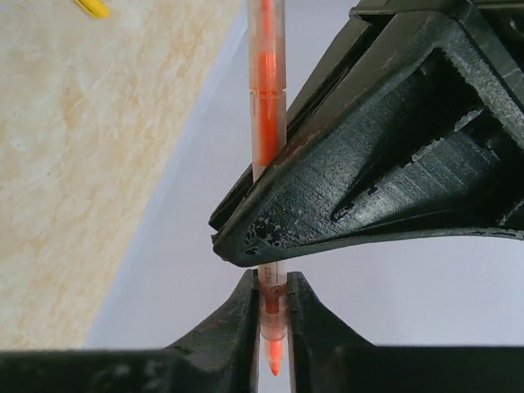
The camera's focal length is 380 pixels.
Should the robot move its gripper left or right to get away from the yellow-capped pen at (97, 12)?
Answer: right
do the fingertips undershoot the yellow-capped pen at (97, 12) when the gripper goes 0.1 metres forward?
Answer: yes
